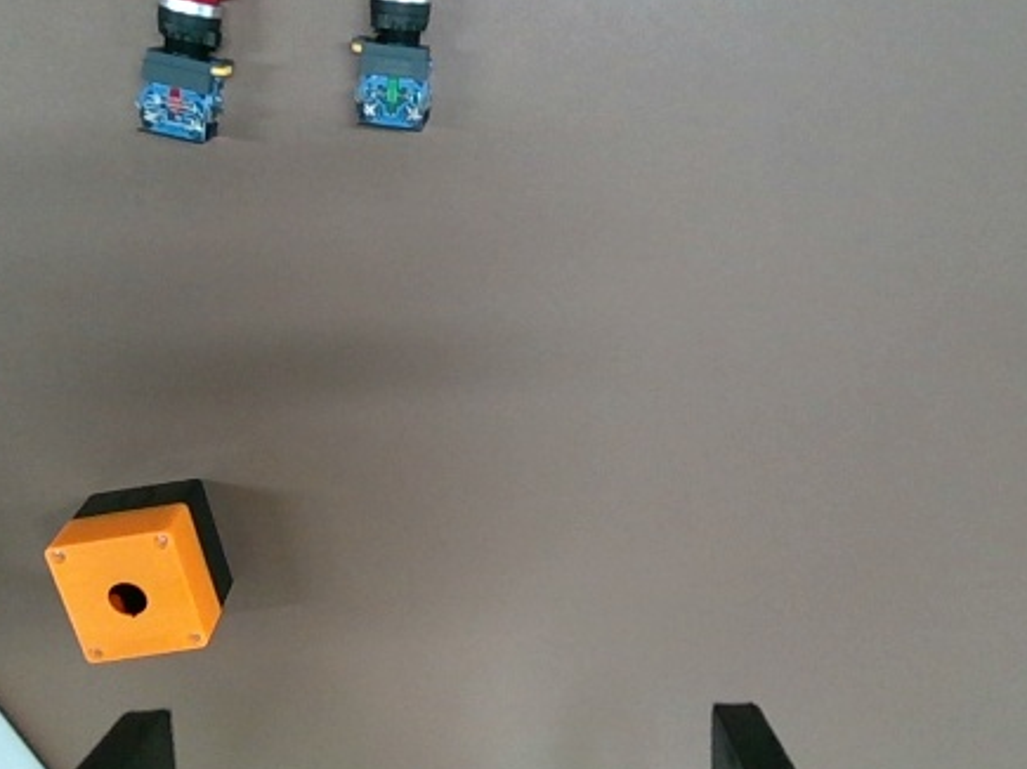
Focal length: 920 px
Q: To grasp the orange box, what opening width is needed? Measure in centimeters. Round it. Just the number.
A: 9
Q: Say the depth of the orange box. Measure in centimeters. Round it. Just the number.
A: 50
